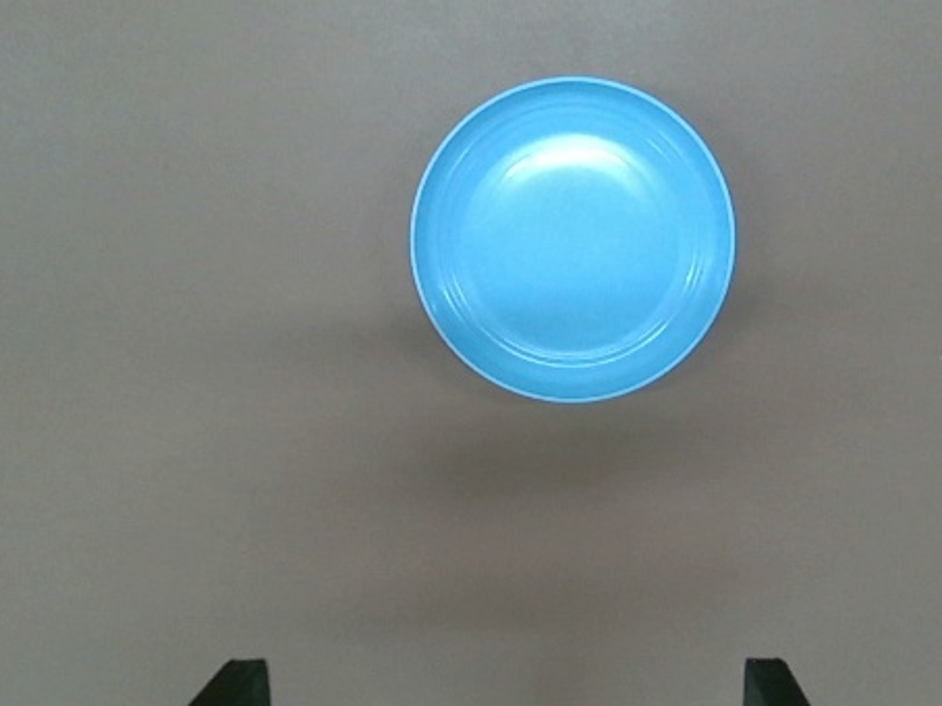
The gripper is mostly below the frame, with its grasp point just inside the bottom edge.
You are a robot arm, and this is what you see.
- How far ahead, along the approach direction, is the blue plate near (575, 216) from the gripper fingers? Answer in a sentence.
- In the gripper's forward direction, the gap from the tips to the blue plate near (575, 216) measures 13.8 in.
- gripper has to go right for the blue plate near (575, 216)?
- yes
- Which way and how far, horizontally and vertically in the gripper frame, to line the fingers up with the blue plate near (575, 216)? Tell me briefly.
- Move 0.8 in to the right and 5.1 in up.
